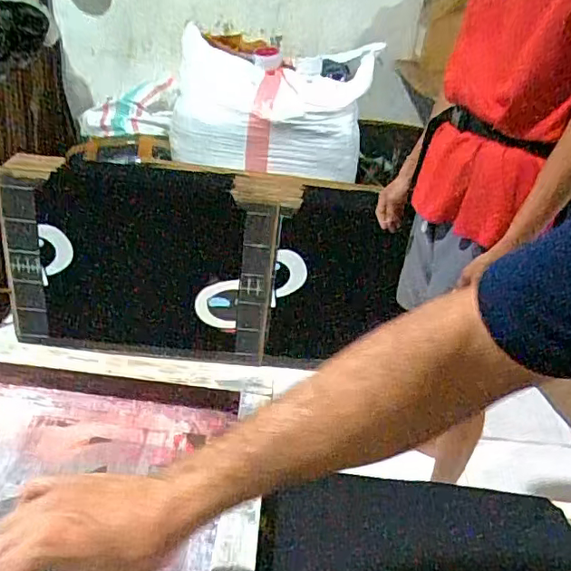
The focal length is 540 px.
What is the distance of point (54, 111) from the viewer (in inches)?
77.66

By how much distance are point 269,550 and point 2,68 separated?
5.444 feet

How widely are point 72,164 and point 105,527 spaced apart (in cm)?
142.6

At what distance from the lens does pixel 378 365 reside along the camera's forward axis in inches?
14.46

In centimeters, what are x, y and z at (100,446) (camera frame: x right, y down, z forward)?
(-19.7, 17.1, 58.0)

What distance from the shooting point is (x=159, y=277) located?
1.647 meters

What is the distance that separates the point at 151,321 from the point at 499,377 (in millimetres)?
1501

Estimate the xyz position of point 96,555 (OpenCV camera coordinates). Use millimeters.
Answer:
(-120, 171, 346)

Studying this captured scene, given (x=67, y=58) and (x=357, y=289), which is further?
(x=67, y=58)

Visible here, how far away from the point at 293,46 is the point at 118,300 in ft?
4.092

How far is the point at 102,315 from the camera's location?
175.5 cm

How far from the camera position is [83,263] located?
1643 mm

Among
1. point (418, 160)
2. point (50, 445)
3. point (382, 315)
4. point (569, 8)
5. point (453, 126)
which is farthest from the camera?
point (382, 315)

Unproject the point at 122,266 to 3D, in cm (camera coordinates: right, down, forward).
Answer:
(-48.9, -5.9, 163.7)

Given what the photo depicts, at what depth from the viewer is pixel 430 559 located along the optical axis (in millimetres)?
534

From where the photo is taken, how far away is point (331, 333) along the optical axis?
185.4 cm

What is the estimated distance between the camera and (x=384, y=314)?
1865mm

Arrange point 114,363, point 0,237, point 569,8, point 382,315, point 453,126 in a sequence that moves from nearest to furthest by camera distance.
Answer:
point 114,363
point 569,8
point 453,126
point 0,237
point 382,315

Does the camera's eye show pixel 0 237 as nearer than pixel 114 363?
No

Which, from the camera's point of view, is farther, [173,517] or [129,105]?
[129,105]

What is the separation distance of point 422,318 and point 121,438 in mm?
377

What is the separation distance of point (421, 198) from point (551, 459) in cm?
95.2

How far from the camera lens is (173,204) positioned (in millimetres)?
1502
